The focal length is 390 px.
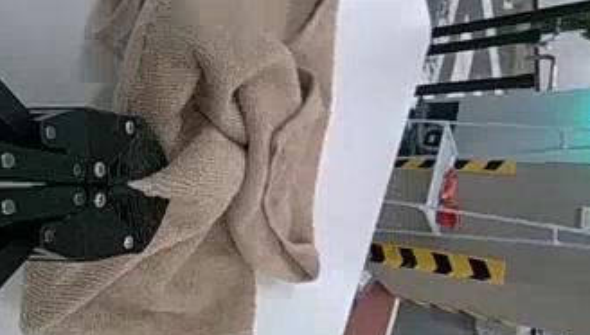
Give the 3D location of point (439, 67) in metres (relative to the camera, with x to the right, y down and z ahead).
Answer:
(1.375, -0.947, 3.719)

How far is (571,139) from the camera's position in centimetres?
210.9

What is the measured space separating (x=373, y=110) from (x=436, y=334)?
13.426 ft

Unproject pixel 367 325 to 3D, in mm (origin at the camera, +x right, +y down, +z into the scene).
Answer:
(484, 1045, 2544)

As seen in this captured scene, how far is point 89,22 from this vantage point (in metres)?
0.230

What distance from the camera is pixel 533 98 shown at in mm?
2399

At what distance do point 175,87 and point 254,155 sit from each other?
0.230ft

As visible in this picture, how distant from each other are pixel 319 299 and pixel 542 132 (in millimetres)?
2271

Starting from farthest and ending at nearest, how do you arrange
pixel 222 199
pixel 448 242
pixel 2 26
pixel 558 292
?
1. pixel 448 242
2. pixel 558 292
3. pixel 222 199
4. pixel 2 26

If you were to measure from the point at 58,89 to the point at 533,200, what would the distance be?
7.539 feet

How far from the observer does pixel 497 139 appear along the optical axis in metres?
2.325

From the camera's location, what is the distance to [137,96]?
0.780 ft

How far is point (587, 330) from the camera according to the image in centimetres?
207.2

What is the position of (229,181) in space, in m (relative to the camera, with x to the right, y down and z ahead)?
(-0.043, 0.009, 0.257)

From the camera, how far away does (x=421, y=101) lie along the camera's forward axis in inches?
113.29

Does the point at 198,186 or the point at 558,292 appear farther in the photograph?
the point at 558,292

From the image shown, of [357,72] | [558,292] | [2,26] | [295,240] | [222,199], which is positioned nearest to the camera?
[2,26]

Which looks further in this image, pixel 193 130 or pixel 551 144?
pixel 551 144

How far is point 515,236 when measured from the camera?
196.4cm

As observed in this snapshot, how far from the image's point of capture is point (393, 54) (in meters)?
0.609

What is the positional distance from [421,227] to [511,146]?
70.9cm

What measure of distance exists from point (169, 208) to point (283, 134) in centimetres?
10.6

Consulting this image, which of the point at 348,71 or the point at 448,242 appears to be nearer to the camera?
the point at 348,71
